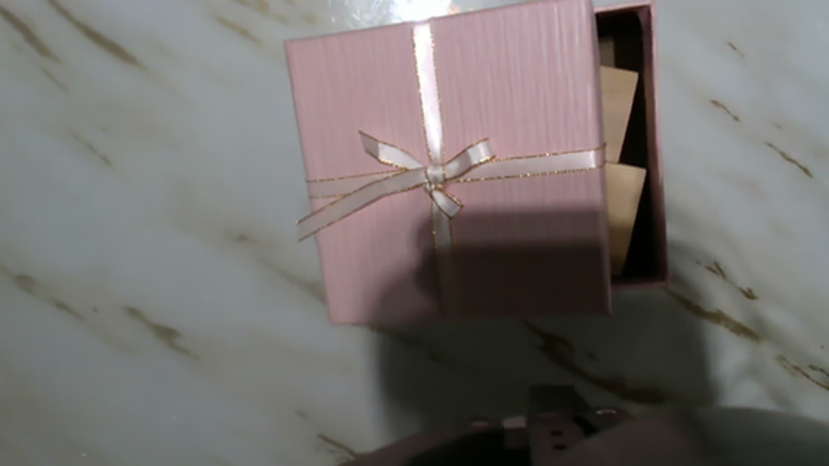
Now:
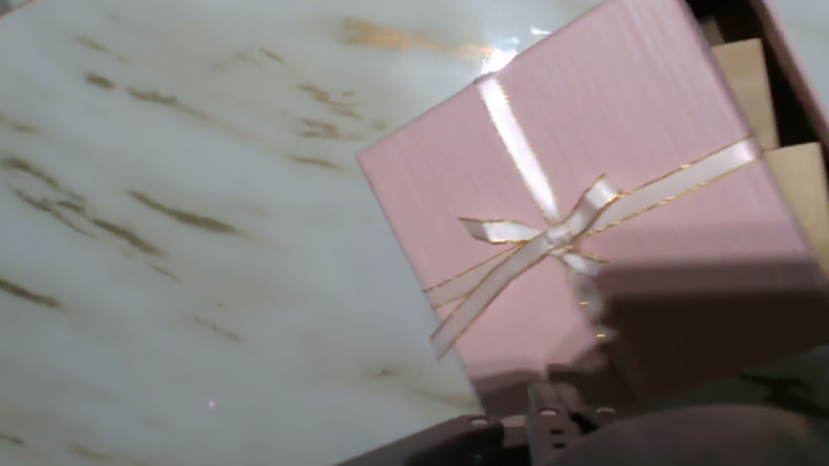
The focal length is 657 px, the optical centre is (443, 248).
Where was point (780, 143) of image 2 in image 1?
[619, 160]
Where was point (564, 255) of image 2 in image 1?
[433, 191]
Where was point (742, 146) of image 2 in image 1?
[592, 154]
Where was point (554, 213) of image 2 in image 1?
[438, 154]
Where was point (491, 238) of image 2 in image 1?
[380, 157]
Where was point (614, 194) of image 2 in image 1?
[488, 156]
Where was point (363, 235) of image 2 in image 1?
[262, 111]
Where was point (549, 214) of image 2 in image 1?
[434, 154]
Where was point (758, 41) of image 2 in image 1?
[637, 75]
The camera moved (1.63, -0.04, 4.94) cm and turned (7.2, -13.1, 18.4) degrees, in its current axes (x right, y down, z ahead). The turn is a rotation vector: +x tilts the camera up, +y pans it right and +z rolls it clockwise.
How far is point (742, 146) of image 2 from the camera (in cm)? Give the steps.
Same point in image 1: (592, 154)
Lens distortion: small
With the camera's turn undone = (592, 154) rotated by (-7.2, 13.1, -18.4) degrees = (728, 162)
Shift in y = 162 - 146 = 16 px
Pixels from centre = 162 - 248 = -86 px
Depth = (focal length * move down - pixels from centre * move ahead) / shift = (657 * (-0.04) - (-86) * 4.94) / 16 = (-26.28 - (-424.84)) / 16 = 398.56 / 16 = 24.9 cm
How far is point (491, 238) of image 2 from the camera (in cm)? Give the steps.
Same point in image 1: (380, 157)
Lens distortion: small
With the camera's turn undone = (380, 157) rotated by (-7.2, 13.1, -18.4) degrees = (516, 239)
Shift in x = 516 - 491 = 25 px
Pixels from centre = 516 - 443 = 73 px
Depth = (focal length * move right - pixels from centre * move ahead) / shift = (657 * 1.63 - 73 * 4.94) / 25 = (1070.91 - 360.62) / 25 = 710.29 / 25 = 28.4 cm
